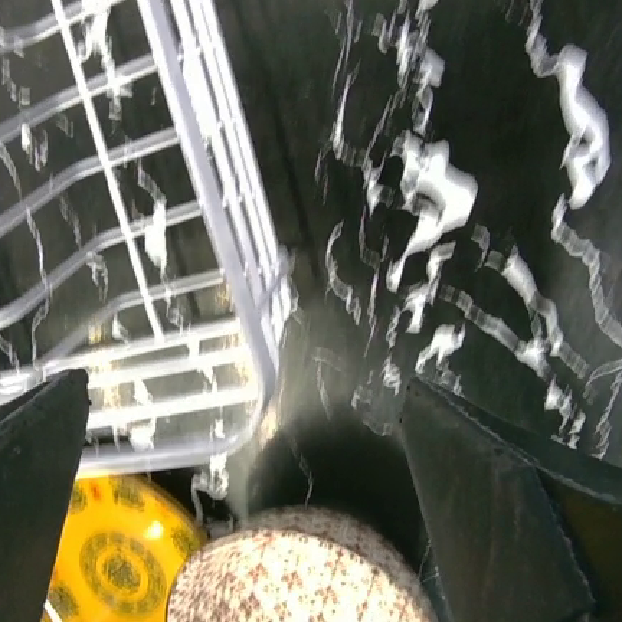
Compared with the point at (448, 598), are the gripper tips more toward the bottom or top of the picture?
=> Top.
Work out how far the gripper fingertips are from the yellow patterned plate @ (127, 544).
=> Approximately 204 mm.
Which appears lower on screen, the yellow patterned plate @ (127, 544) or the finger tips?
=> The yellow patterned plate @ (127, 544).
